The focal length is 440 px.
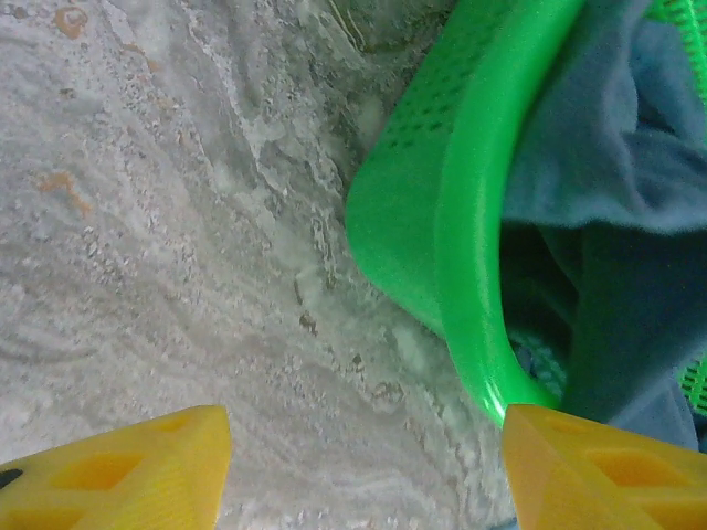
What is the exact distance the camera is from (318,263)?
0.181m

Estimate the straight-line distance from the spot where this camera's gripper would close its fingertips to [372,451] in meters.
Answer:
0.132

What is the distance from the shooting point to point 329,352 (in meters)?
0.190

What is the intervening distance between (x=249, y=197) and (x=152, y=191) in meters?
0.033

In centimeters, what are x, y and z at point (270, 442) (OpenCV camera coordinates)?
(-3.6, 7.2, 17.7)

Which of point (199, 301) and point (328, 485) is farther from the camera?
point (328, 485)

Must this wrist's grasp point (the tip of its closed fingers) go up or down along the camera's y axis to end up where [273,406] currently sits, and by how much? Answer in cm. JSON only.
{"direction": "down", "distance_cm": 2.2}

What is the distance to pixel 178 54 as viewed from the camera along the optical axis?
0.456 ft

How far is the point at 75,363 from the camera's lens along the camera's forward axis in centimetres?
13.1

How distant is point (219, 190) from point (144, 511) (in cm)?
11.2

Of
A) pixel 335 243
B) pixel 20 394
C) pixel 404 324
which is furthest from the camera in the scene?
pixel 404 324

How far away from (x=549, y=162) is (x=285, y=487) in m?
0.163

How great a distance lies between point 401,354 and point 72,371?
0.139 meters

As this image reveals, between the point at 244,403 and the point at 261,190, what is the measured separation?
82 mm

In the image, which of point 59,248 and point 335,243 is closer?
point 59,248

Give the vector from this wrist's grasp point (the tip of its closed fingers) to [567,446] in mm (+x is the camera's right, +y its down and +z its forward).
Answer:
(33, -5, -23)

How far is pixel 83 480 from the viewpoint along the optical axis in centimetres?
6.8

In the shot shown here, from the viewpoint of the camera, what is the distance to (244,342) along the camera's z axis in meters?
0.165

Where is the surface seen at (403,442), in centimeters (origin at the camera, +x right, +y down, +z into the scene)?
(2.3, 9.2, 22.6)

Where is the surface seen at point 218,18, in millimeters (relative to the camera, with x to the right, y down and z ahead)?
(-48, -84, 145)

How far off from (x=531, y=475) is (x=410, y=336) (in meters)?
0.140

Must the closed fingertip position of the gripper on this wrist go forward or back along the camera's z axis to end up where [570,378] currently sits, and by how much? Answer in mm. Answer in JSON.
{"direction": "forward", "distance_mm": 20}

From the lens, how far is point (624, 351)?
10.7 centimetres

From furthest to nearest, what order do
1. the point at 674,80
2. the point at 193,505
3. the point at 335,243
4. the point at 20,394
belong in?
the point at 674,80
the point at 335,243
the point at 20,394
the point at 193,505

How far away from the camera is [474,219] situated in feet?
0.286

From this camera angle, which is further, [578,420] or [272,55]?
[272,55]

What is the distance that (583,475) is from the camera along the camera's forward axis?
6.3 cm
